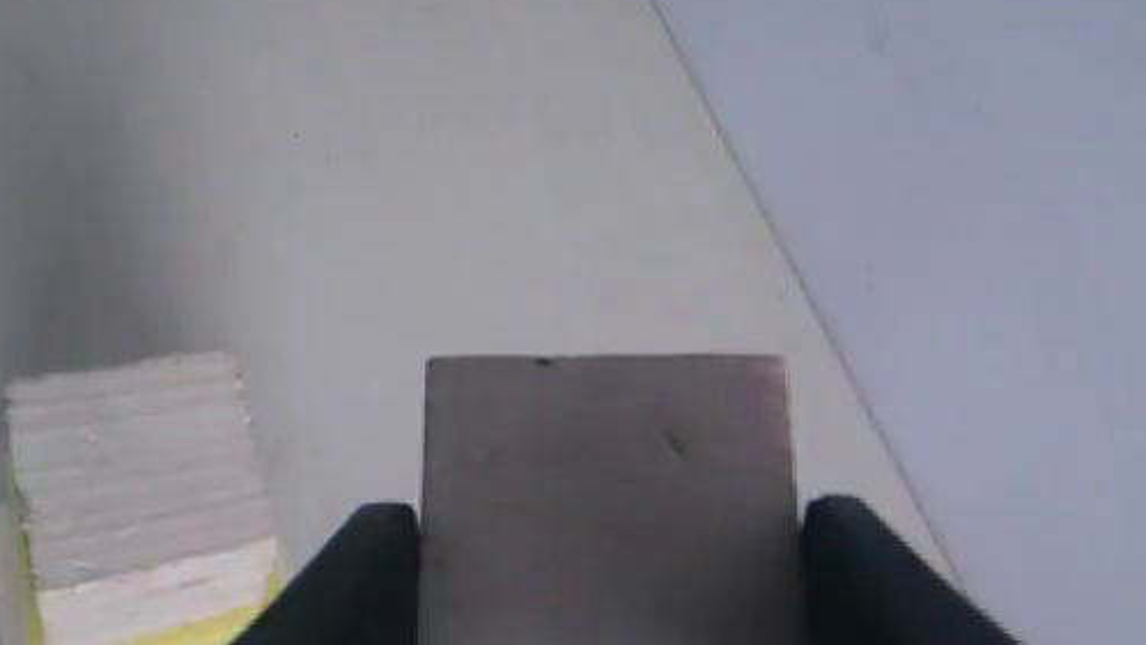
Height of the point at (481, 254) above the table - 0.000 m
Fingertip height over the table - 0.331 m
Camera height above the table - 0.444 m
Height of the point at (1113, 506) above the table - 0.111 m
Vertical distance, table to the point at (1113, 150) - 0.201 m
